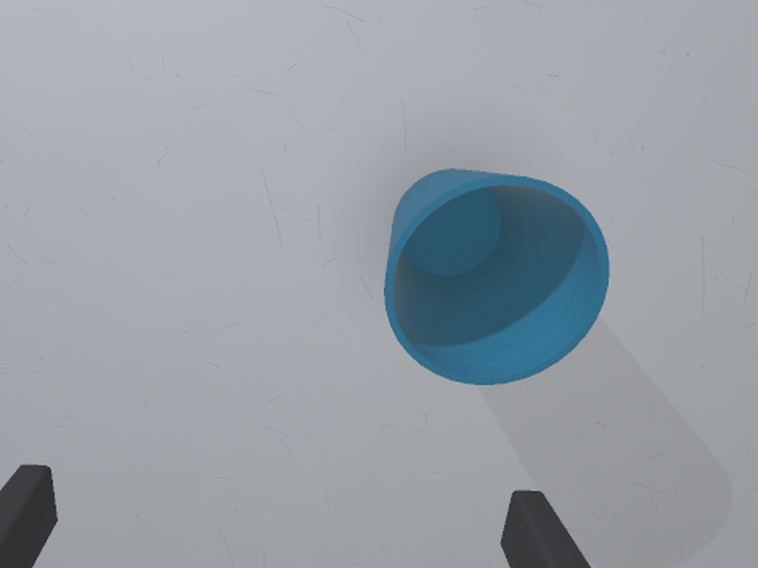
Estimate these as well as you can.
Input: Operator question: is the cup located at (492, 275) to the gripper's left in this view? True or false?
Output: false
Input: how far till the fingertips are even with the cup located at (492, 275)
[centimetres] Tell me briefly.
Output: Around 17.0 centimetres to go.
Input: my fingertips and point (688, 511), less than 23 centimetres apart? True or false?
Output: false
